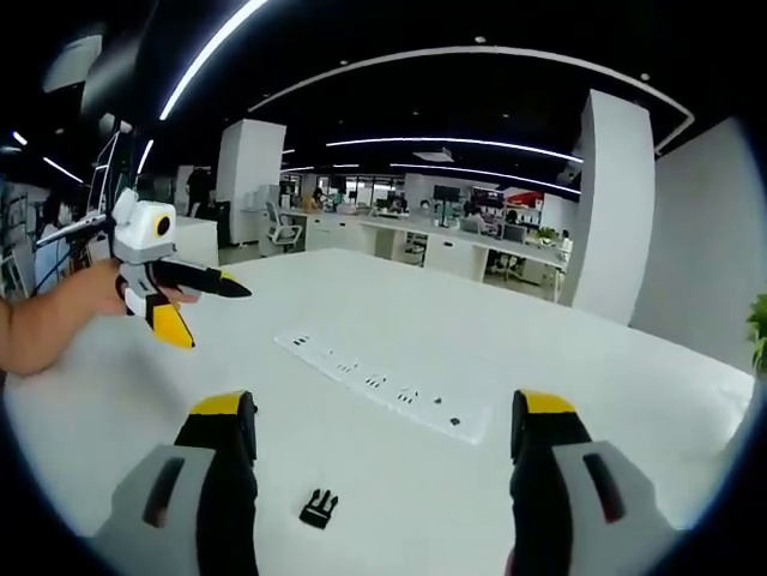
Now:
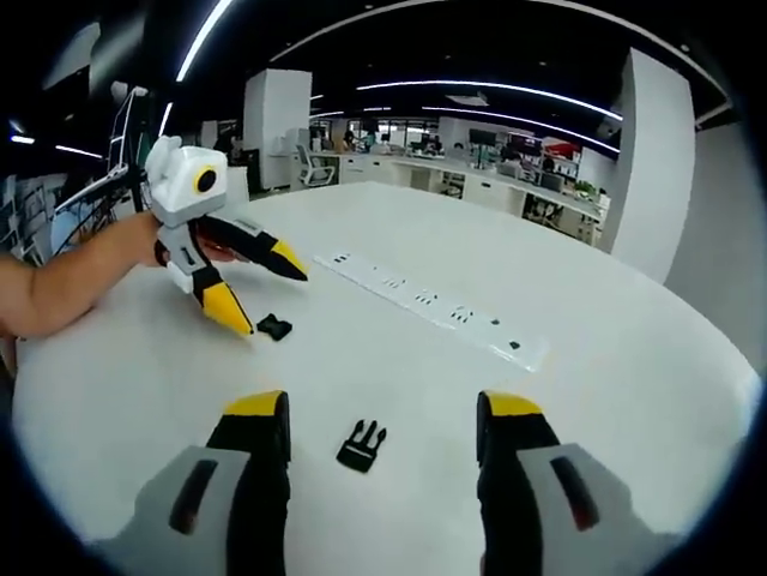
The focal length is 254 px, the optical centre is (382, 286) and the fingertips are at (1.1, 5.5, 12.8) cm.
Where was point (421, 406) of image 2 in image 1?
[369, 479]
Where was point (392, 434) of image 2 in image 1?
[343, 501]
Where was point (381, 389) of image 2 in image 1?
[334, 464]
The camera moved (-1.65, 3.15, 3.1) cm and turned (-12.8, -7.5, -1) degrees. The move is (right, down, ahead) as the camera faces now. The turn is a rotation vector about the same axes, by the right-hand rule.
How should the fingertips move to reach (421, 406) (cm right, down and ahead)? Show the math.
Same point in image 1: (369, 479)
Lens distortion: too large to triangulate
Estimated depth ≈ 15.1 cm
Right of the camera ≈ 2.5 cm
Down from the camera ≈ 7.8 cm
From the fingertips = (right, down, depth) - fingertips = (2.5, 7.8, 15.1) - (1.1, 5.5, 12.8) = (1.4, 2.3, 2.3) cm
If I closed now, would that point be between the fingertips? no
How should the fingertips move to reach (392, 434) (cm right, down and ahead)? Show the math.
Same point in image 1: (343, 501)
Lens distortion: too large to triangulate
Estimated depth ≈ 13.3 cm
Right of the camera ≈ 0.6 cm
Down from the camera ≈ 8.8 cm
From the fingertips = (right, down, depth) - fingertips = (0.6, 8.8, 13.3) - (1.1, 5.5, 12.8) = (-0.5, 3.3, 0.5) cm
If I closed now, would that point be between the fingertips? no
